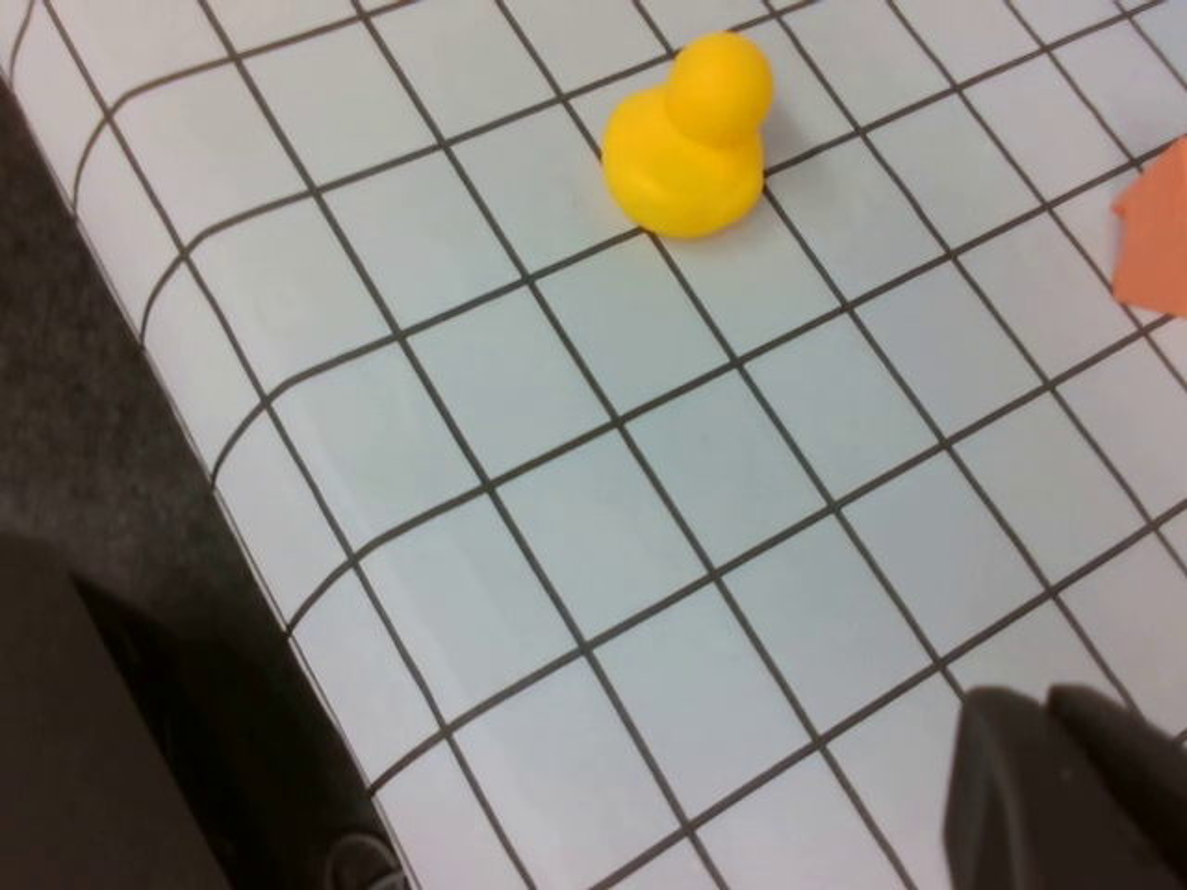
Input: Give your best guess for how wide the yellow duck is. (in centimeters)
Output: 4.4
